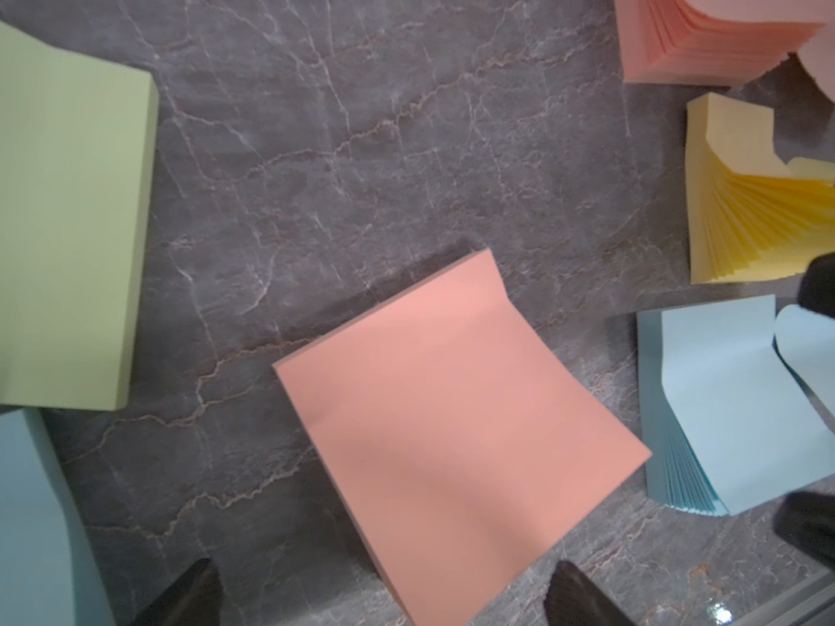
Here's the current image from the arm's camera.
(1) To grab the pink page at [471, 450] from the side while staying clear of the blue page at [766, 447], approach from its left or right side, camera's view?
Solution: Left.
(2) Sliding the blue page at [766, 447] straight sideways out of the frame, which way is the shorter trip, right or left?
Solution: Right.
